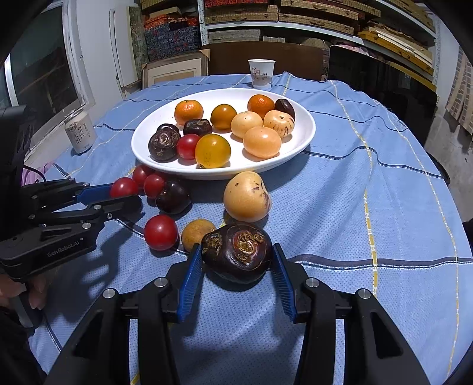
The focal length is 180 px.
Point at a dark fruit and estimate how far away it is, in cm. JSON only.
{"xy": [237, 251], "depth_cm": 10.7}
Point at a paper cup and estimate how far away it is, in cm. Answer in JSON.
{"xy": [262, 68], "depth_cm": 38.1}
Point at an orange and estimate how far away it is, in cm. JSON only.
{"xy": [188, 110], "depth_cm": 24.0}
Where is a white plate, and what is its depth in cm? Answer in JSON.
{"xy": [237, 98], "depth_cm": 31.0}
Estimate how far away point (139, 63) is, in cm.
110.9
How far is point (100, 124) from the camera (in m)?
0.356
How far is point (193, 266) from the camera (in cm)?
9.3
